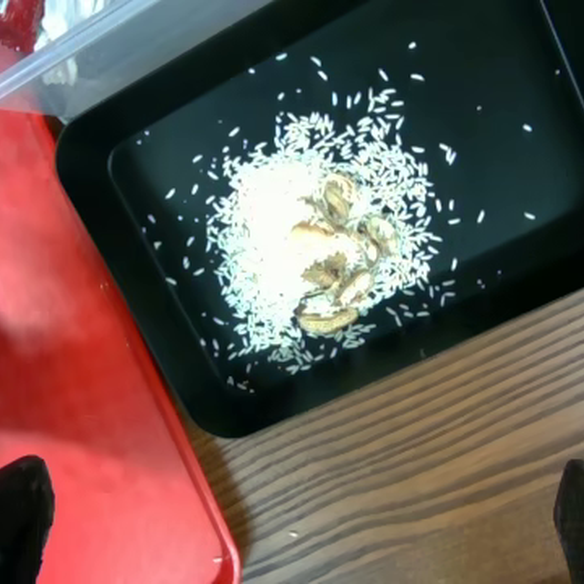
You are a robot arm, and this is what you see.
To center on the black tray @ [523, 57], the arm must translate right.
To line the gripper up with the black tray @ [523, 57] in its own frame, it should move 0.112 m right and 0.069 m up.
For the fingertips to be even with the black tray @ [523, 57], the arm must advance 0.224 m.
